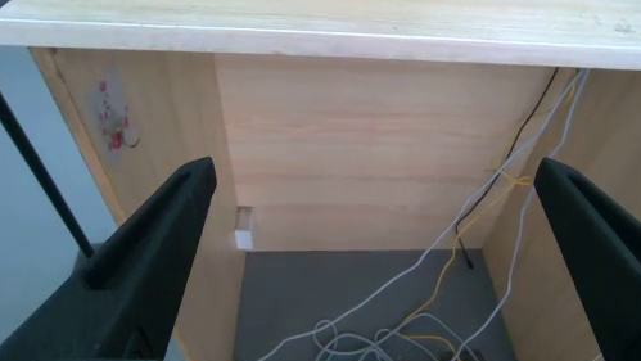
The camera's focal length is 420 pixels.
Estimate the camera's range to the point at (181, 136). Use centimetres. -> about 63.6 centimetres
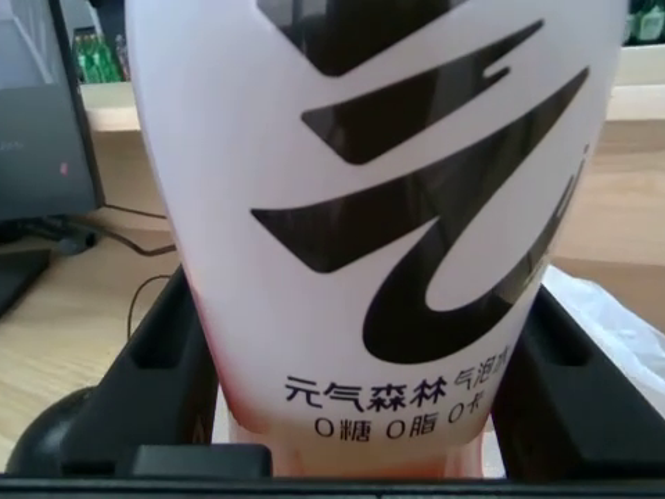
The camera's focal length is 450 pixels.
Estimate the camera's range to the point at (582, 89). Use centimetres. -> about 5.2 centimetres
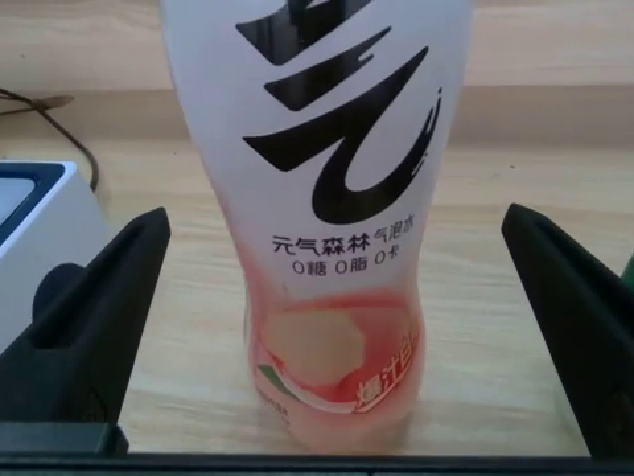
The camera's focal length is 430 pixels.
Estimate the camera's range to the point at (630, 421). Use centimetres. -> about 7.4 centimetres
